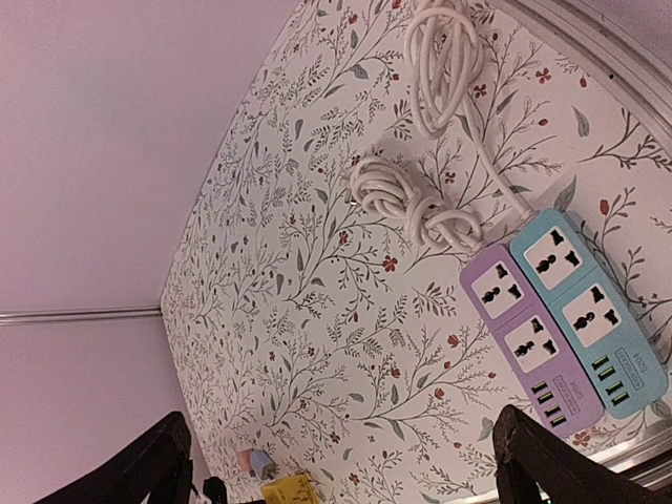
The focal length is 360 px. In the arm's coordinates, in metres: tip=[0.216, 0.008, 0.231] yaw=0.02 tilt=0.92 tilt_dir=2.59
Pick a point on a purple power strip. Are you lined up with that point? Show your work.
Purple power strip: at (540, 356)
Where the gripper would land if lowered straight down: (542, 321)
Gap right in the image ≈ -0.001 m
Gap up in the image ≈ -0.026 m
Image right, in the arm's axes = (cos(yaw), sin(yaw)) = (cos(0.02), sin(0.02)) = (1.000, 0.020)
Image up, in the arm's axes = (-sin(yaw), cos(yaw)) = (-0.020, 1.000)
Move = gap right × image right + gap up × image up = -0.001 × (1.000, 0.020) + (-0.026) × (-0.020, 1.000) = (0.000, -0.026) m
New position = tip + move = (0.216, 0.008) + (0.000, -0.026) = (0.216, -0.018) m
Distance to move = √(0.000² + (-0.026)²) = 0.026 m
Lined up (within 0.02 m)? 0.026 ≥ 0.02, so no
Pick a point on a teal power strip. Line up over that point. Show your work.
Teal power strip: at (607, 340)
Where the gripper would land if lowered straight down: (542, 321)
Gap right in the image ≈ 0.050 m
Gap up in the image ≈ -0.011 m
Image right, in the arm's axes = (cos(yaw), sin(yaw)) = (cos(0.02), sin(0.02)) = (1.000, 0.020)
Image up, in the arm's axes = (-sin(yaw), cos(yaw)) = (-0.020, 1.000)
Move = gap right × image right + gap up × image up = 0.050 × (1.000, 0.020) + (-0.011) × (-0.020, 1.000) = (0.050, -0.010) m
New position = tip + move = (0.216, 0.008) + (0.050, -0.010) = (0.266, -0.002) m
Distance to move = √(0.050² + (-0.010)²) = 0.051 m
Lined up already (within 0.02 m)? 0.051 ≥ 0.02, so no
